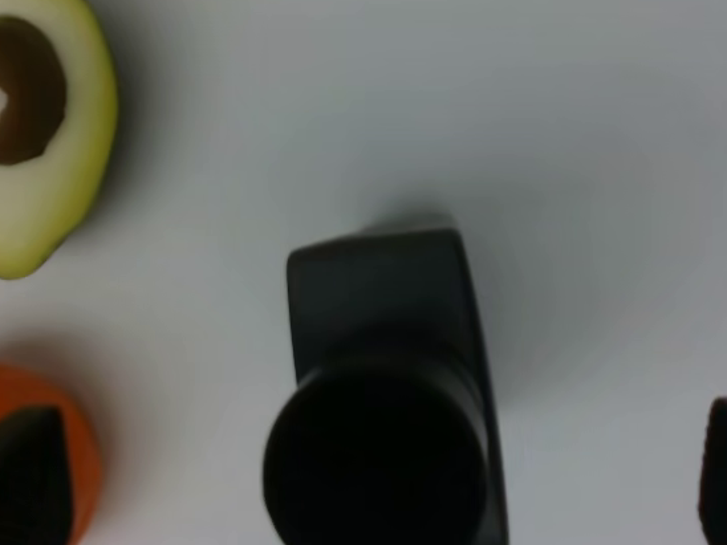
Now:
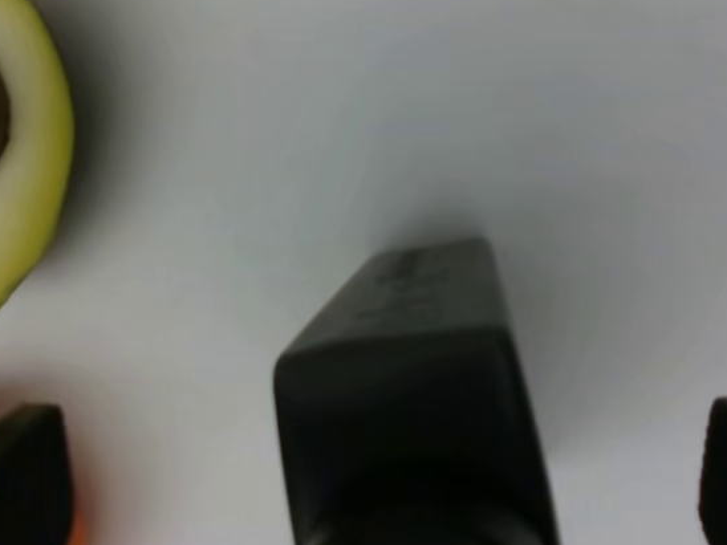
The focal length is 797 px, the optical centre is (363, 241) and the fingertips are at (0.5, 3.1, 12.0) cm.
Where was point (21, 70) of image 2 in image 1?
[77, 61]
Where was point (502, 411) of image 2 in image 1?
[449, 285]
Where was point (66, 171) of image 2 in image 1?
[109, 149]
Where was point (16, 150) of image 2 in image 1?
[68, 128]
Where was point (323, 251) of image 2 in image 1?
[317, 228]
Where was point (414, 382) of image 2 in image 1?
[388, 265]
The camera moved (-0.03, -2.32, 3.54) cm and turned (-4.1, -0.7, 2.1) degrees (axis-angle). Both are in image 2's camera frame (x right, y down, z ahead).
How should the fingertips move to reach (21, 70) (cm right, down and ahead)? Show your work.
Same point in image 1: (77, 61)
Lens distortion: small
Without the rotation = (77, 61) rotated by (4.1, 0.7, -2.1) degrees = (75, 12)
Shift in y = 12 − 70 = -58 px
Pixels from centre = 12 − 241 = -229 px
Depth = (focal length × move down − pixels from centre × move ahead) ÷ shift = (797 × (-2.32) − (-229) × 3.54) ÷ (-58) = (-1849.04 − (-810.66)) ÷ (-58) = -1038.38 ÷ (-58) = 17.9 cm
Right of the camera = (x − centre x) × depth ÷ focal length = (21 − 363) × 17.9 ÷ 797 = -7.7 cm
Down from the camera = (y − centre y) × depth ÷ focal length = (70 − 241) × 17.9 ÷ 797 = -3.8 cm
Offset = (right, down, depth) − fingertips = (-7.7, -3.8, 17.9) − (0.5, 3.1, 12.0) = (-8.2, -6.9, 5.9) cm
Between the fingers? no
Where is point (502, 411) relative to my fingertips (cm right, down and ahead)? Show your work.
Same point in image 1: (449, 285)
Lens distortion: small
Without the rotation = (449, 285) rotated by (4.1, 0.7, -2.1) degrees = (459, 225)
Shift in y = 225 − 411 = -186 px
Pixels from centre = 225 − 241 = -16 px
Depth = (focal length × move down − pixels from centre × move ahead) ÷ shift = (797 × (-2.32) − (-16) × 3.54) ÷ (-186) = (-1849.04 − (-56.64)) ÷ (-186) = -1792.4 ÷ (-186) = 9.6 cm
Right of the camera = (x − centre x) × depth ÷ focal length = (502 − 363) × 9.6 ÷ 797 = 1.7 cm
Down from the camera = (y − centre y) × depth ÷ focal length = (411 − 241) × 9.6 ÷ 797 = 2.0 cm
Offset = (right, down, depth) − fingertips = (1.7, 2.0, 9.6) − (0.5, 3.1, 12.0) = (1.2, -1.1, -2.4) cm
Between the fingers? no
